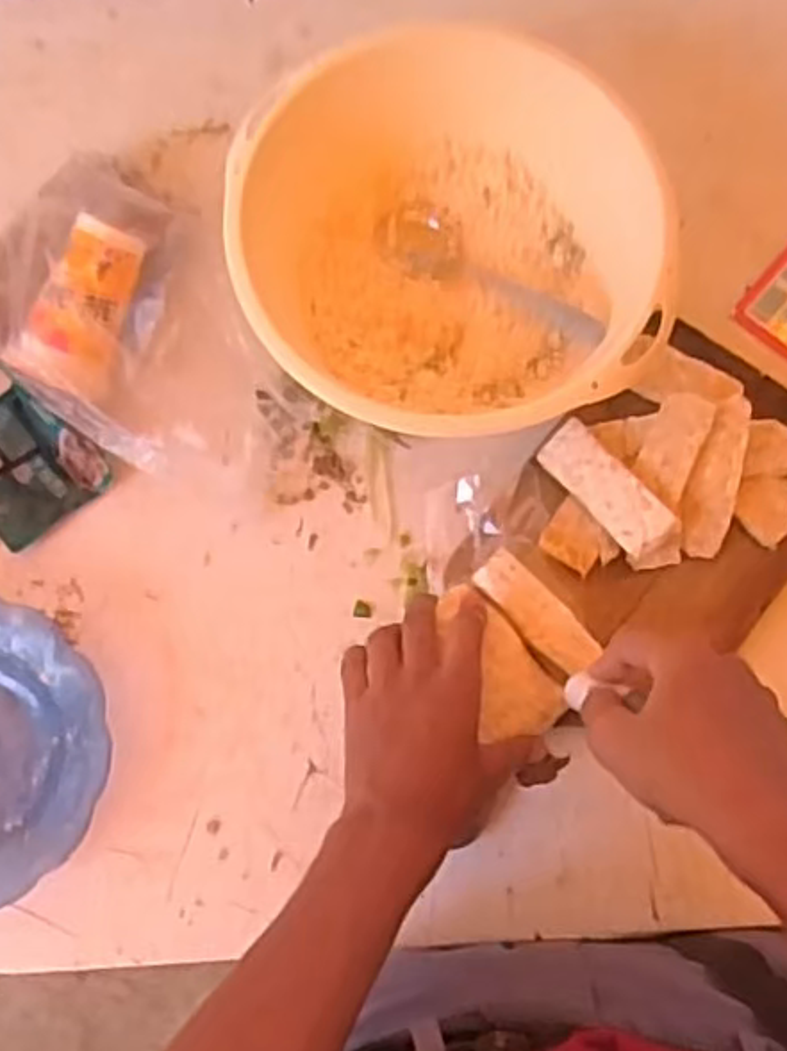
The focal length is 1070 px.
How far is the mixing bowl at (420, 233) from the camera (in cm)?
64.0
